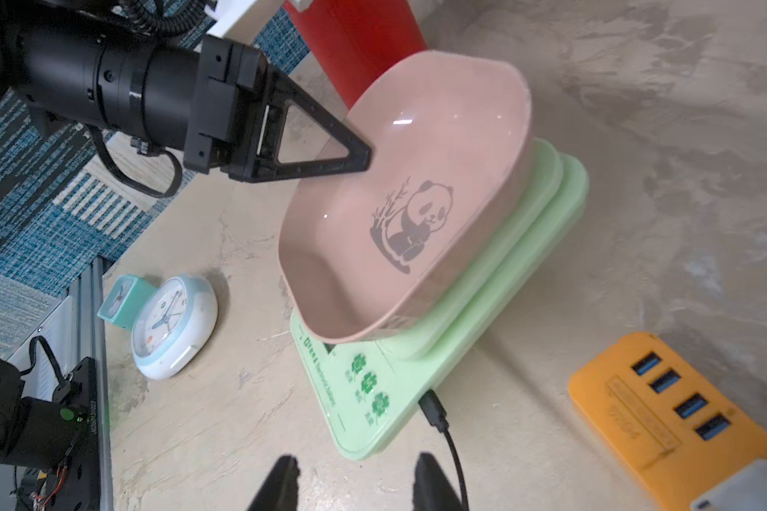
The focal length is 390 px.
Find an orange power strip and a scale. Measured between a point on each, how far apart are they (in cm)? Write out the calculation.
Orange power strip: at (676, 431), depth ≈ 16.8 cm
Scale: at (371, 379), depth ≈ 20.9 cm
Difference in the image plane ≈ 13.2 cm
Depth difference = 20.9 - 16.8 = 4.1 cm
Distance = sqrt(difference in the image plane^2 + depth difference^2) = sqrt(13.2^2 + 4.1^2) = 13.8 cm
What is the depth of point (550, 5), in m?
0.377
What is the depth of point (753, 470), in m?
0.150
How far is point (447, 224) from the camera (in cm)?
21.1
